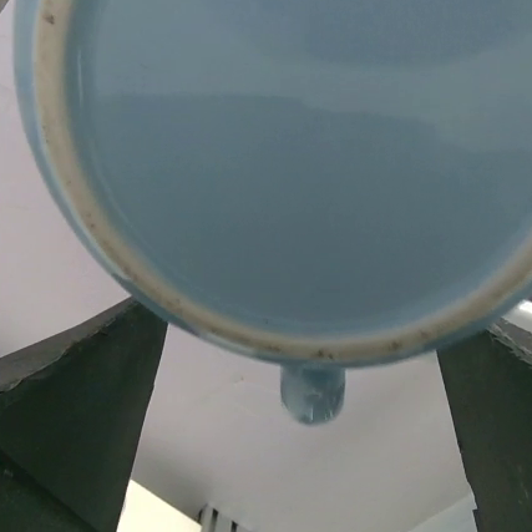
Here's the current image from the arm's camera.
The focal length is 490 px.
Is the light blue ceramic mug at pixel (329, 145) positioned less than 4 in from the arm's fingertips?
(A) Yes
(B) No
A
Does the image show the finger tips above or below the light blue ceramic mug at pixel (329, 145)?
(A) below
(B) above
A
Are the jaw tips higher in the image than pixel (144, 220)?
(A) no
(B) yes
A
